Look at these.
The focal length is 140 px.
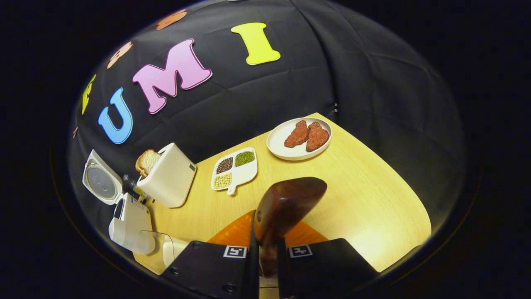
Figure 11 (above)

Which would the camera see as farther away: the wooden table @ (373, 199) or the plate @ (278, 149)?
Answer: the plate
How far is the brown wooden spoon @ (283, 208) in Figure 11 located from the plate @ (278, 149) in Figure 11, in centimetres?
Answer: approx. 33.8 cm
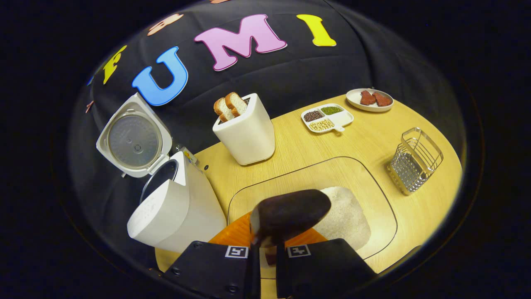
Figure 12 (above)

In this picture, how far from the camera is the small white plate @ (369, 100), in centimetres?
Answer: approx. 37.4 cm
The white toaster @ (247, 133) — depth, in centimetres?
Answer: approx. 30.8 cm
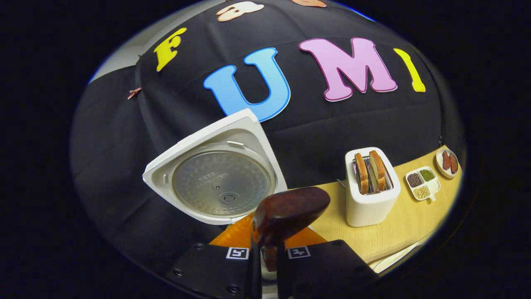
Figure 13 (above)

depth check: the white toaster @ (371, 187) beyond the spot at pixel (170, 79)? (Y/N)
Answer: N
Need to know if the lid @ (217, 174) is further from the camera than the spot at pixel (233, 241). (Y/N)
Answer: Y
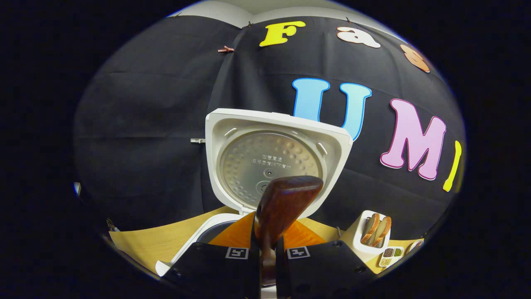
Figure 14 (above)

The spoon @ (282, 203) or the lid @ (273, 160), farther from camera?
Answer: the lid
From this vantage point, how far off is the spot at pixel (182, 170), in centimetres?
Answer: approx. 81.8 cm
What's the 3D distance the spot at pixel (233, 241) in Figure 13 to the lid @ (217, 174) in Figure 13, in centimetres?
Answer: approx. 15.2 cm
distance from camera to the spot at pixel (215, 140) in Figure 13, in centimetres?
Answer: approx. 17.9 cm
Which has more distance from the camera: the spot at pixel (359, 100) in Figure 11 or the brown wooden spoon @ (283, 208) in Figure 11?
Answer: the spot at pixel (359, 100) in Figure 11
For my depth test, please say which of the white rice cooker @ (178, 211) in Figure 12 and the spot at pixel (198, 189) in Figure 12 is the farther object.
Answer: the spot at pixel (198, 189) in Figure 12
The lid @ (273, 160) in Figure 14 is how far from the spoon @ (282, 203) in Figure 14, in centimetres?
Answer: approx. 16.1 cm
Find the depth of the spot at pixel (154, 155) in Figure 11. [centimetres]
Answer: approx. 32.7 cm
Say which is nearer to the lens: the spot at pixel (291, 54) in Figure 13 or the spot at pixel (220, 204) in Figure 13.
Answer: the spot at pixel (220, 204) in Figure 13
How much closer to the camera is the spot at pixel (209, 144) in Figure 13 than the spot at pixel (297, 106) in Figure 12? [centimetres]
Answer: 44.8 cm
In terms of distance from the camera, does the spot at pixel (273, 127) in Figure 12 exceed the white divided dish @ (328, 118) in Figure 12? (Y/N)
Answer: Y
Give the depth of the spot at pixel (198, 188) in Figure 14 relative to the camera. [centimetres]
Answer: approx. 85.9 cm
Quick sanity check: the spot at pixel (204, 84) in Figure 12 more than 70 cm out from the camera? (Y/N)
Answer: N
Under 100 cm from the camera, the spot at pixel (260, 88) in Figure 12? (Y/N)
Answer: Y
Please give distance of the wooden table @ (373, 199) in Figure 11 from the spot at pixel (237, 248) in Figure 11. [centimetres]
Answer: approx. 25.1 cm
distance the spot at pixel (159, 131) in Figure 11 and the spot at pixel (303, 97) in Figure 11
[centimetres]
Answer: approx. 73.9 cm
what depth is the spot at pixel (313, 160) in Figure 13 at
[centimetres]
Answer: approx. 51.4 cm
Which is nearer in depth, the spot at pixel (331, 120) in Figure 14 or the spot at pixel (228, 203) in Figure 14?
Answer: the spot at pixel (228, 203) in Figure 14
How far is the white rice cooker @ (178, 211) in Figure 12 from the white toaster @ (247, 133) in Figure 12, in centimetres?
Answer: approx. 23.9 cm
